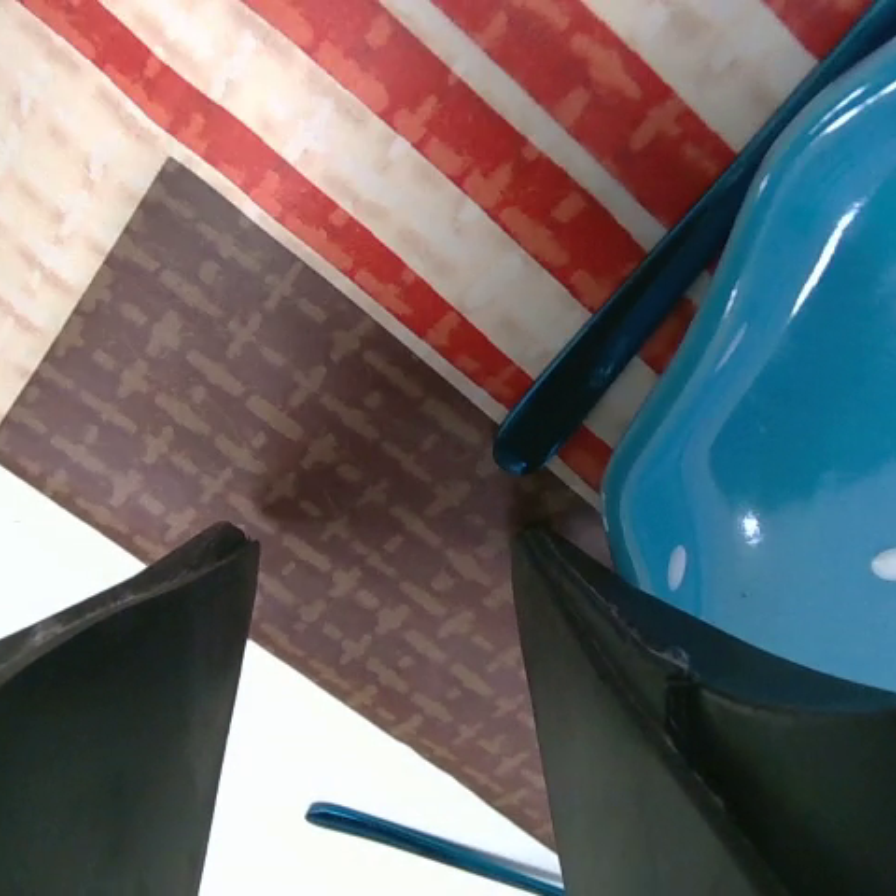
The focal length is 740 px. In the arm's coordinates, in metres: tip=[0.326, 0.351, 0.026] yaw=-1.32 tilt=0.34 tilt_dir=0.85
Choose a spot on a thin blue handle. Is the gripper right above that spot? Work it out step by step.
Thin blue handle: at (333, 816)
Spot straight below the gripper: (389, 518)
Gap right in the picture ≈ -0.017 m
Gap up in the picture ≈ -0.123 m
Picture right, in the arm's axes = (cos(yaw), sin(yaw)) = (cos(-1.32), sin(-1.32)) = (0.248, -0.969)
Picture up, in the arm's axes = (-sin(yaw), cos(yaw)) = (0.969, 0.248)
Move = gap right * picture right + gap up * picture up = -0.017 * (0.248, -0.969) + (-0.123) * (0.969, 0.248) = (-0.123, -0.014) m
Goal = tip + move = (0.326, 0.351) + (-0.123, -0.014) = (0.203, 0.337) m
Length of the move = sqrt((-0.123)^2 + (-0.014)^2) = 0.124 m
Lined up (within 0.02 m)? 0.124 >= 0.02, so no
